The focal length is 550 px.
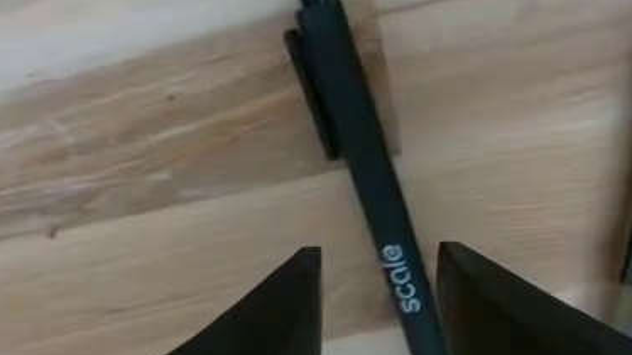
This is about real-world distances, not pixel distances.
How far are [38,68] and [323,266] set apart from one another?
0.079m

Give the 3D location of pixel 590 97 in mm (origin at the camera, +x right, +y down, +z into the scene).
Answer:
(63, -18, 124)

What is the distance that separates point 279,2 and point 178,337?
0.086 metres

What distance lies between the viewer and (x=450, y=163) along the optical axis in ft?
0.420

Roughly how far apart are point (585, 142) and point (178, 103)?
9.5 centimetres

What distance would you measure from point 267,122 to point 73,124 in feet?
0.142

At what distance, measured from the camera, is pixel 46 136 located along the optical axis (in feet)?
0.405

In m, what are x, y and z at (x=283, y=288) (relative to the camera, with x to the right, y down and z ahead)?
(-0.005, 0.017, 0.084)

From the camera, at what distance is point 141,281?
0.135 meters

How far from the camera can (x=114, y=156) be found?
12.5 centimetres

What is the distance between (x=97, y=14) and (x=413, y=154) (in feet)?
0.248

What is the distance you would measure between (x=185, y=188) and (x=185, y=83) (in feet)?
0.080

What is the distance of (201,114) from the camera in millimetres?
123

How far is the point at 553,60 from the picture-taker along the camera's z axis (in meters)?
0.121

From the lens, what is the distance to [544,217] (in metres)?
0.133

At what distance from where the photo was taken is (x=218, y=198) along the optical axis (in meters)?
0.129

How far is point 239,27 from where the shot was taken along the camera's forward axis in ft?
0.386

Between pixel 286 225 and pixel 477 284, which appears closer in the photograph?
pixel 477 284

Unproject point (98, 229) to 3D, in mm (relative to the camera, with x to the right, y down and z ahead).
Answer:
(-51, 12, 130)

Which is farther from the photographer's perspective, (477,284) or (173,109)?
(173,109)

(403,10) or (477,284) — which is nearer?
(477,284)
